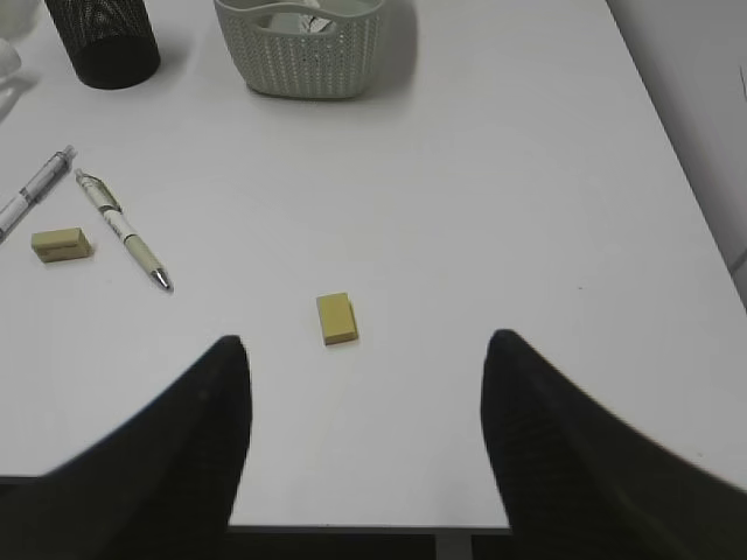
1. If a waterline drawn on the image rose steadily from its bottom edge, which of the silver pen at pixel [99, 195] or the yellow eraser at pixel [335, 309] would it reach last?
the silver pen
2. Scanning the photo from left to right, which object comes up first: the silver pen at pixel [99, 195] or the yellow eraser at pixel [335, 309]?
the silver pen
